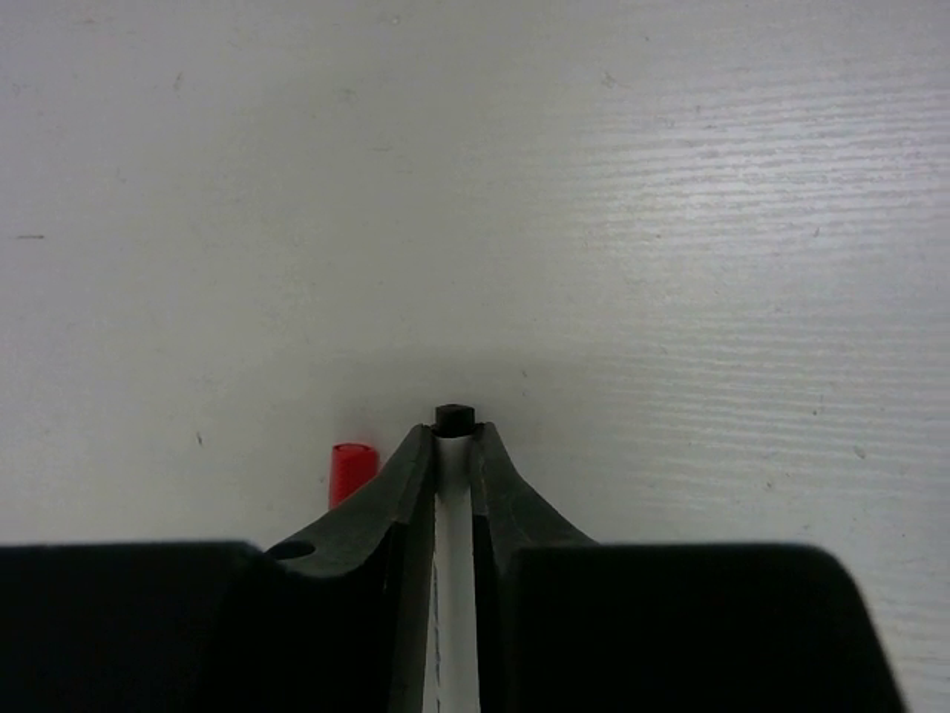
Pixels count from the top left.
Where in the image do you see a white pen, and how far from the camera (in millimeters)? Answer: <451, 593>, 156 millimeters
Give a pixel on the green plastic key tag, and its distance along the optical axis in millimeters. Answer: not in the image
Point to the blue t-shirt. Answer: not in the image
